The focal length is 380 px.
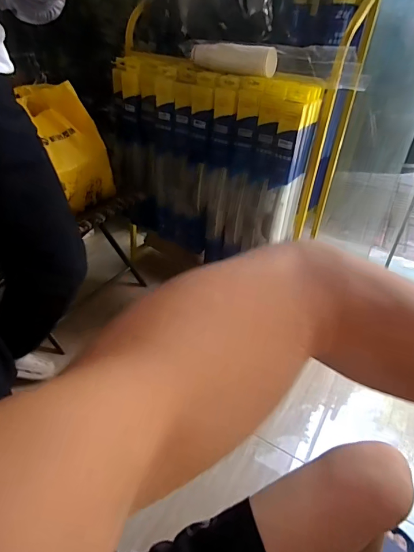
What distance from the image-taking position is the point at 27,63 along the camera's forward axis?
1.25 metres

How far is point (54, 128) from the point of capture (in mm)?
1051

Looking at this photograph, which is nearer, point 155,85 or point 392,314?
point 392,314

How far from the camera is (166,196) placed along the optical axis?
4.210ft

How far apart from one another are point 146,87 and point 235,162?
33.1cm

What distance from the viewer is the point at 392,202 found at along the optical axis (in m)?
2.54

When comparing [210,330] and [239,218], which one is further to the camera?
[239,218]

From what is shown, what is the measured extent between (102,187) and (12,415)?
1125 millimetres

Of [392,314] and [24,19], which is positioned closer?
[392,314]

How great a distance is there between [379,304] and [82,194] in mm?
1016

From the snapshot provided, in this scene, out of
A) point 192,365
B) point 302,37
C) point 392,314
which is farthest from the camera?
point 302,37

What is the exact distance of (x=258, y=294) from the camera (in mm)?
208

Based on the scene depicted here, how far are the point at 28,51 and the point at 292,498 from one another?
4.756ft

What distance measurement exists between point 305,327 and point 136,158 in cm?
116.7

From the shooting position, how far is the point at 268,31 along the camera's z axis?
982 millimetres

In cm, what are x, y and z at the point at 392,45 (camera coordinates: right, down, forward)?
(52.4, -65.6, 108.9)

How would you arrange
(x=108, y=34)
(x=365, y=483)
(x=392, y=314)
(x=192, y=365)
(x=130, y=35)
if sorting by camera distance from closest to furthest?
(x=192, y=365)
(x=392, y=314)
(x=365, y=483)
(x=130, y=35)
(x=108, y=34)

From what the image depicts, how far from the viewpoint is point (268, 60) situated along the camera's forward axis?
938 mm

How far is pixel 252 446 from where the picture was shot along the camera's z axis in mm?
1002

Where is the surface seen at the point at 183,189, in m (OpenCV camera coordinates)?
(-0.078, -0.278, 1.209)

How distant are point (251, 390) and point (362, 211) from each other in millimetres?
2545

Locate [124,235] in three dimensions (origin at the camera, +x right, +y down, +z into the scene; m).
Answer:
(-0.426, -0.209, 1.934)

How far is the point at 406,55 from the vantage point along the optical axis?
1076 mm
